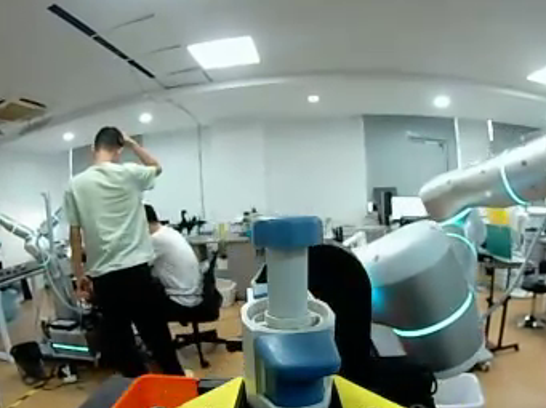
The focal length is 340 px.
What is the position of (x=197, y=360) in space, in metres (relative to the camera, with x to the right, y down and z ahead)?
(-0.589, 1.187, 2.363)

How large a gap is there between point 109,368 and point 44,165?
4580 mm

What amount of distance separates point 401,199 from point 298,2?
3.51 metres

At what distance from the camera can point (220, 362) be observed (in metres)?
2.33

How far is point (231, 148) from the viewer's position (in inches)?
208.85

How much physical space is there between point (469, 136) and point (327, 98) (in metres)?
2.82

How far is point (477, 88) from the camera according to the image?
3.58 metres

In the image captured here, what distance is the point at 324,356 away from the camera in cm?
7.8

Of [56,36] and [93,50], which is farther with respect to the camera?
[93,50]

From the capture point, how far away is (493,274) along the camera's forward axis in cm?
205.2

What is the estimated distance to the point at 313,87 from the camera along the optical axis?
396.5 cm

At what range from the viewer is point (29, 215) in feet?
15.38

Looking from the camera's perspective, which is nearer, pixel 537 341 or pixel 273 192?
pixel 537 341

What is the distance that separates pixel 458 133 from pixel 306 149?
2714 millimetres

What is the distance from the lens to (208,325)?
10.233 feet

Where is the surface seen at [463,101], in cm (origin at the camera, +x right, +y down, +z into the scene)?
(271.6, -158.2, 423.9)

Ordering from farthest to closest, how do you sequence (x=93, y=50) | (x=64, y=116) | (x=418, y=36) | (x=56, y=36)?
(x=64, y=116) → (x=418, y=36) → (x=93, y=50) → (x=56, y=36)

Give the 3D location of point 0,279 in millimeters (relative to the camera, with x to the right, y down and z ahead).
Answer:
(-2423, 555, 2244)

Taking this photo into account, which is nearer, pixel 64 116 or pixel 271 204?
pixel 64 116

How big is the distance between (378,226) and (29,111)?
5.06 m

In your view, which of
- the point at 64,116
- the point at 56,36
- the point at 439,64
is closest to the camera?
the point at 56,36

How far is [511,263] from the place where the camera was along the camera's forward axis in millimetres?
1935

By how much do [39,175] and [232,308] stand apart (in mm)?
4312
